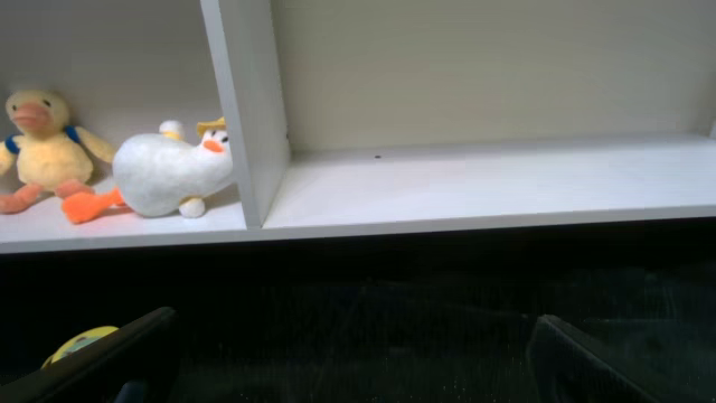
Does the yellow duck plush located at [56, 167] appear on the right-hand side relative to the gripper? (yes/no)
No.
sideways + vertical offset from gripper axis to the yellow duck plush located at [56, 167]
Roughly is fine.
0.32 m to the left, 0.07 m down.
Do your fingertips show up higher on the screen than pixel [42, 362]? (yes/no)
Yes.
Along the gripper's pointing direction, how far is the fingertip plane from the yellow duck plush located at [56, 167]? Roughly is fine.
About 0.27 m.
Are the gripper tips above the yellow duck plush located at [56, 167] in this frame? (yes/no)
No.
